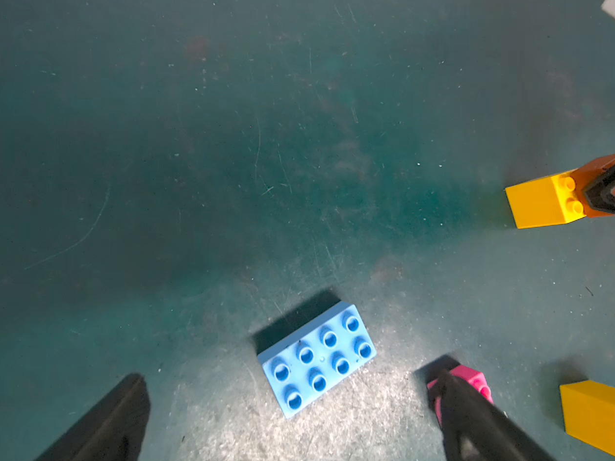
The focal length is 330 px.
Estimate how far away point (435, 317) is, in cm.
22.7
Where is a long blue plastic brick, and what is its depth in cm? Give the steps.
Location: (328, 348)
Opposite edges: (272, 388), (364, 327)
Size in the image = sqrt((364 - 272)^2 + (388 - 327)^2) = 110 px
Physical size: about 6.1 cm
Distance = focal length * physical size / size in the image = 330 * 6.1 / 110 = 18.3 cm
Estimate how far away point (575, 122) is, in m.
0.287
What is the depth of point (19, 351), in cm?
16.6
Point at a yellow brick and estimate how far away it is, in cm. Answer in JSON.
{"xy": [612, 418], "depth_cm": 21.4}
